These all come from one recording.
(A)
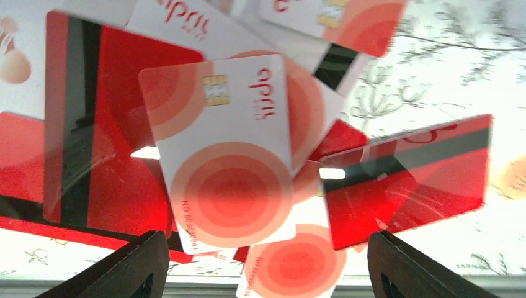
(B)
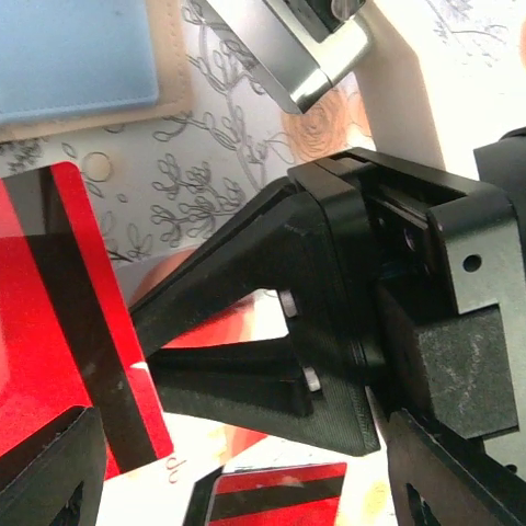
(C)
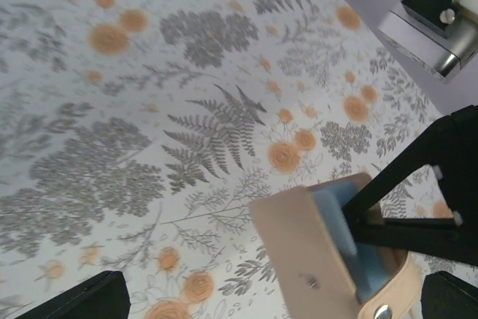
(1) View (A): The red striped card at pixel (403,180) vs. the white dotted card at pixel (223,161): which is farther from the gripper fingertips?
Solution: The red striped card
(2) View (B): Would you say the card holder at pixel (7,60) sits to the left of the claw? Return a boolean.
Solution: True
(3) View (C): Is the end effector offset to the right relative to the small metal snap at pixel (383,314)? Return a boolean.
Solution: False
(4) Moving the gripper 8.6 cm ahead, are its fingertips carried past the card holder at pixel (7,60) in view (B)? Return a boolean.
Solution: True
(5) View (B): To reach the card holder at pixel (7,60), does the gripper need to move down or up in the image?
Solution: Up
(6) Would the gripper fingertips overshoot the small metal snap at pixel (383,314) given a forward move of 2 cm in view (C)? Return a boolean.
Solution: False
